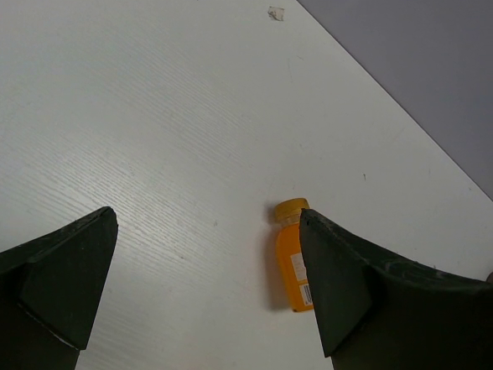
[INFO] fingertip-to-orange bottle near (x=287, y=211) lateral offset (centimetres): right: 8.1
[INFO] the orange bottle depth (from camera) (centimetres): 36.8
